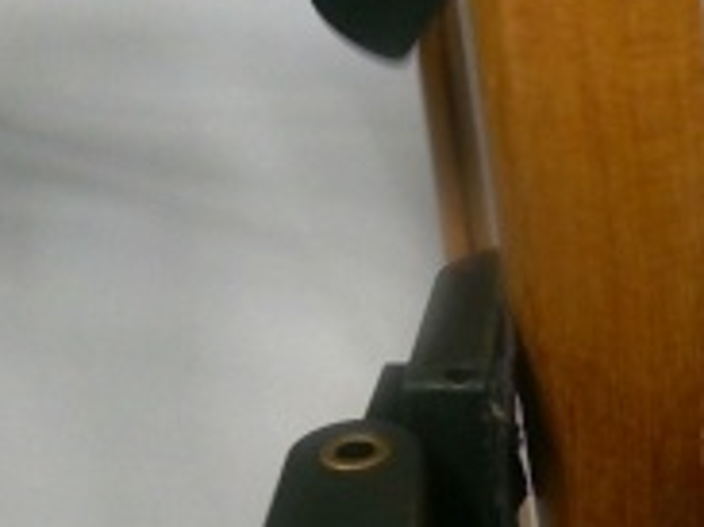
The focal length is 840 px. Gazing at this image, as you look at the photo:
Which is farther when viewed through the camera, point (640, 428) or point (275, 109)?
point (275, 109)

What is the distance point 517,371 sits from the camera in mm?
89

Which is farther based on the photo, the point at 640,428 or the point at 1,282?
the point at 1,282

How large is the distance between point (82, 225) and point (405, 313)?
0.125 m

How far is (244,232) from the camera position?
0.316 meters

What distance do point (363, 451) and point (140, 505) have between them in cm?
18.7

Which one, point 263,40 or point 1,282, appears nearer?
point 1,282

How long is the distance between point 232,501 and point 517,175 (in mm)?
183

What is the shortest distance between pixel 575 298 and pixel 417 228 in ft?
0.749

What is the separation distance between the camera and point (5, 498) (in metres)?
0.252

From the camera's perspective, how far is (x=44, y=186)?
0.344 metres

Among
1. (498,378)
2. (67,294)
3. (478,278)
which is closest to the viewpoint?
(498,378)

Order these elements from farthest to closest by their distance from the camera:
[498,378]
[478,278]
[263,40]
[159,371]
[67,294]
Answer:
[263,40] → [67,294] → [159,371] → [478,278] → [498,378]

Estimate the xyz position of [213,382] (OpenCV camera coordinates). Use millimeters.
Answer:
(-41, 37, 271)

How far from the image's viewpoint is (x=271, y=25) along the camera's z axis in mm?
412

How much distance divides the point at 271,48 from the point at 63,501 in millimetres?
226

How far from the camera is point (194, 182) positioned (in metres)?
0.338

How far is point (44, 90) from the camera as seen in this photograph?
1.276 ft

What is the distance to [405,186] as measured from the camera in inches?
12.78

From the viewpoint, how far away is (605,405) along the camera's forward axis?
0.081 meters

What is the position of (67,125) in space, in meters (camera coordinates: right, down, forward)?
(-0.111, -0.056, 0.370)

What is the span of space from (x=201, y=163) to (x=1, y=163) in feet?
0.247

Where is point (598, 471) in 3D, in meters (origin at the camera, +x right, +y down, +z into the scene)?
(0.025, 0.021, 0.083)
